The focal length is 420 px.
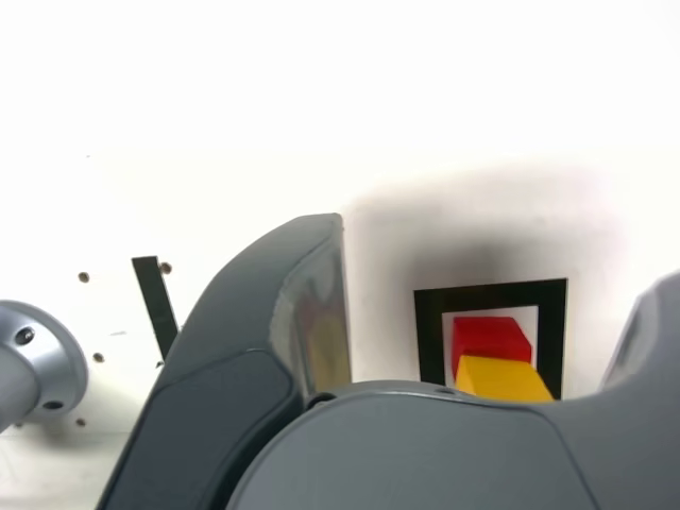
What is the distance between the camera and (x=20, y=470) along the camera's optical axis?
1.211 feet

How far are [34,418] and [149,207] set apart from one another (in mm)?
205

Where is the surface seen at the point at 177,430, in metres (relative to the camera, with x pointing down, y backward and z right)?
(0.027, -0.063, -0.024)

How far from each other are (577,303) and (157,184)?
0.28m

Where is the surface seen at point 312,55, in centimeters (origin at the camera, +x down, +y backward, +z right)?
(-11.4, -23.5, -1.4)

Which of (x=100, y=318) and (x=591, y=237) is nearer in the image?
(x=591, y=237)

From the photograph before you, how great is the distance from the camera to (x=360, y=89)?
0.782ft

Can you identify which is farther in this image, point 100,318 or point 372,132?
point 100,318

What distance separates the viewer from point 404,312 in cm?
28.2

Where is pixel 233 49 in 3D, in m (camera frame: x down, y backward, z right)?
(-0.119, -0.238, -0.060)

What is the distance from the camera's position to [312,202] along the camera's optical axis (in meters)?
0.26

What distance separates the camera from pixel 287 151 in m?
0.25

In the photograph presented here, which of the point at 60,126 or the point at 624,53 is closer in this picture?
the point at 624,53

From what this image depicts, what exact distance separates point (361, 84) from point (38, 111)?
205mm

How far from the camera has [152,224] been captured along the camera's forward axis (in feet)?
0.91

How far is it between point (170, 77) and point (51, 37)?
7.5 centimetres

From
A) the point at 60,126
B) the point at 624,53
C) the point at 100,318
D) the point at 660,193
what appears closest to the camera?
the point at 624,53

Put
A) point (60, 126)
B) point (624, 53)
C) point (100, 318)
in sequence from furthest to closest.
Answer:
point (100, 318), point (60, 126), point (624, 53)

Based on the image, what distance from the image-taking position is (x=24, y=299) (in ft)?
1.01

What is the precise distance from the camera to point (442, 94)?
0.23m

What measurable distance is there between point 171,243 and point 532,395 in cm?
23.8

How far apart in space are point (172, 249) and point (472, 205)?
0.20 meters

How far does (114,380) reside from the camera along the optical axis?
32.6 centimetres
